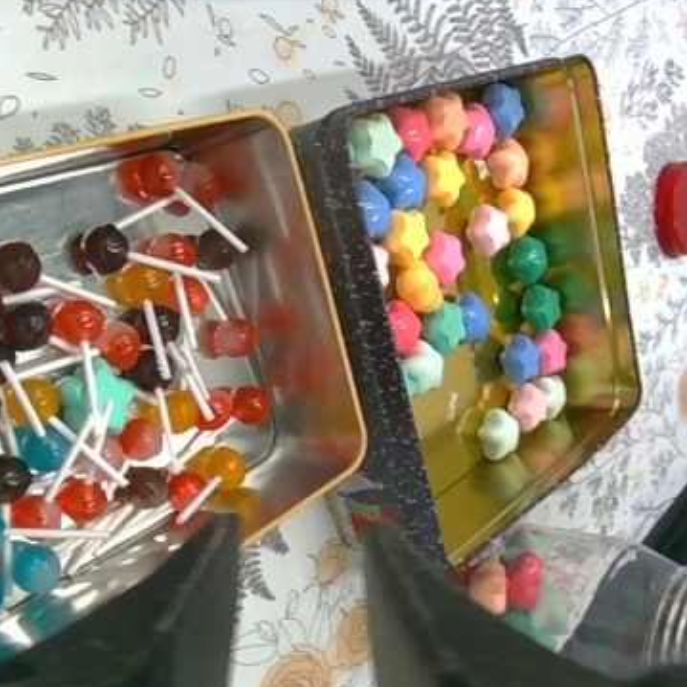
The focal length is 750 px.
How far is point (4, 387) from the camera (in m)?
0.21
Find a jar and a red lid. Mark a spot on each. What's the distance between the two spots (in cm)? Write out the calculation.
Jar: at (655, 613), depth ≈ 26.9 cm
Red lid: at (680, 207), depth ≈ 49.5 cm
Offset across the image ≈ 25.0 cm
Depth offset = 49.5 - 26.9 = 22.6 cm
Distance = sqrt(offset across the image^2 + depth offset^2) = sqrt(25.0^2 + 22.6^2) = 33.7 cm
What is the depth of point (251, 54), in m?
0.27
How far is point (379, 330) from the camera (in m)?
0.25
